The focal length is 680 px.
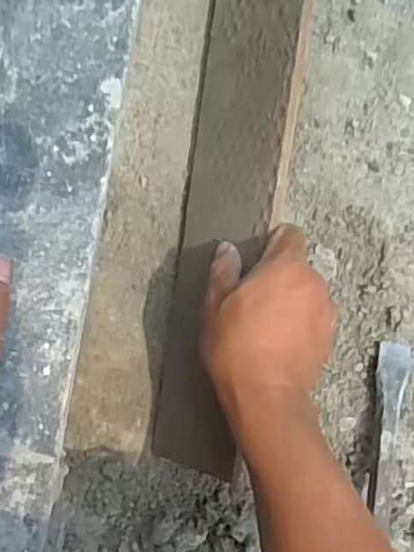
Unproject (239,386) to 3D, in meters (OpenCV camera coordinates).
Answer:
(0.019, 0.063, 0.379)

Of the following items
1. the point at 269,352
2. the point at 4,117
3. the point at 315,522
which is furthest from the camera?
the point at 4,117

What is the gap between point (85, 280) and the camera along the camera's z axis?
418 mm

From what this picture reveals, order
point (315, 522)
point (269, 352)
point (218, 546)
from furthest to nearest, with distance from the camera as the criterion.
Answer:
point (218, 546) → point (269, 352) → point (315, 522)

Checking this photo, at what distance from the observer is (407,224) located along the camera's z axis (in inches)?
20.10

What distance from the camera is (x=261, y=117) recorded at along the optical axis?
468 millimetres

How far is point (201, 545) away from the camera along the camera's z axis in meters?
0.488

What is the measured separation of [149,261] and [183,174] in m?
0.069

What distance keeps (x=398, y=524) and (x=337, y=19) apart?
37.4cm

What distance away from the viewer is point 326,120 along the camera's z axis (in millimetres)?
523

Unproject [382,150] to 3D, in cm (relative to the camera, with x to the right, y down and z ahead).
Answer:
(12.6, -8.8, 51.7)

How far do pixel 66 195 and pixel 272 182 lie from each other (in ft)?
0.429

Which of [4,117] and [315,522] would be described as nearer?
[315,522]

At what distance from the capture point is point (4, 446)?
0.410m

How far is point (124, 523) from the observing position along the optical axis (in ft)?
1.612

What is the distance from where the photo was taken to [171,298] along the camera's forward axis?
511mm

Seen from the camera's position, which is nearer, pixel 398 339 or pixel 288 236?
pixel 288 236

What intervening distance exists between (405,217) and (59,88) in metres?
0.257

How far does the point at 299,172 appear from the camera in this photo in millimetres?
522

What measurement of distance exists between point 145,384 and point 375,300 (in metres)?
0.183

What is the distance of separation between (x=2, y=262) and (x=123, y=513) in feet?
0.705

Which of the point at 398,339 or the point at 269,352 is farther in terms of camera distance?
the point at 398,339

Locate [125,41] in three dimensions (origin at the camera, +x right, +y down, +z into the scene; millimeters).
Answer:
(-49, -137, 429)
